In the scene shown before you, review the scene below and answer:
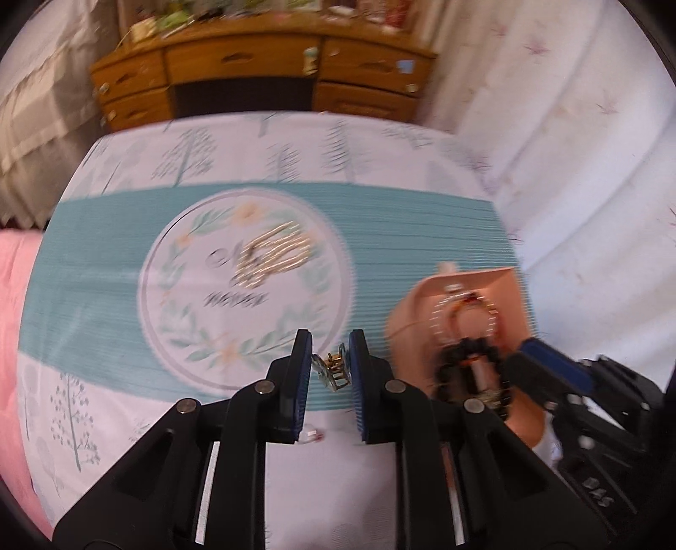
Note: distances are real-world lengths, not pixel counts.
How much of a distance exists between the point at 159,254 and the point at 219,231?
0.219ft

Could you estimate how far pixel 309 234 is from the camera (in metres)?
0.248

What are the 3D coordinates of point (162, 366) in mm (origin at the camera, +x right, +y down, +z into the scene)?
(-140, 84, 171)

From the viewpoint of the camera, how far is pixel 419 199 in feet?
0.966

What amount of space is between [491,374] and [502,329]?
0.060 meters

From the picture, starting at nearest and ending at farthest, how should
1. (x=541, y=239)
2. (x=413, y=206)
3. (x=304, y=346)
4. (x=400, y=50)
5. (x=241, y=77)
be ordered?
(x=304, y=346), (x=413, y=206), (x=541, y=239), (x=400, y=50), (x=241, y=77)

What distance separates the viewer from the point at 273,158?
0.292m

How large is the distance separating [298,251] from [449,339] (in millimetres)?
163

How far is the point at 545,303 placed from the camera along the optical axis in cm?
31.3

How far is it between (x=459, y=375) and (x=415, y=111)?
0.856 metres

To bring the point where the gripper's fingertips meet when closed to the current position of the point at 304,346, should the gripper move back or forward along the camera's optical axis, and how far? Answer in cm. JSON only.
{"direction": "back", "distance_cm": 2.5}

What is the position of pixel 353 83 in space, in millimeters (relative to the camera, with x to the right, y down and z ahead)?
(68, -564, 659)

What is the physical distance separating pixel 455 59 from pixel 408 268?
0.675 metres

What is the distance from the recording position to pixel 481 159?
52.5 centimetres

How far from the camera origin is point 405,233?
267 mm

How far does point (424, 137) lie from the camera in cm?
36.9

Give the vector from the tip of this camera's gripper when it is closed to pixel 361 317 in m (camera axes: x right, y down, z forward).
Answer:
(0.025, 0.009, 0.087)

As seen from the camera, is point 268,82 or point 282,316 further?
point 268,82

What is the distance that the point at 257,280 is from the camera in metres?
0.219

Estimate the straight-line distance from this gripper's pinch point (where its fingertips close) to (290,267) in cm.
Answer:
11.1

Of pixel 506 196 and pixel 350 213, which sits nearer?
pixel 350 213

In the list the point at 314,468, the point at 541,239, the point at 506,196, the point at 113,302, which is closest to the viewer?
the point at 314,468

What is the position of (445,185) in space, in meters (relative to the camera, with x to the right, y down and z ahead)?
(0.156, -0.109, 0.318)

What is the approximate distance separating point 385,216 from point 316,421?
0.211 metres

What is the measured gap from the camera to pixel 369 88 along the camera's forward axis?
0.675m

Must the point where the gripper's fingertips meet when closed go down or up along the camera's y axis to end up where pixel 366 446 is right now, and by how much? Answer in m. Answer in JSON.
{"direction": "down", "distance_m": 0.107}

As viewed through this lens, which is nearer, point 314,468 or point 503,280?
point 314,468
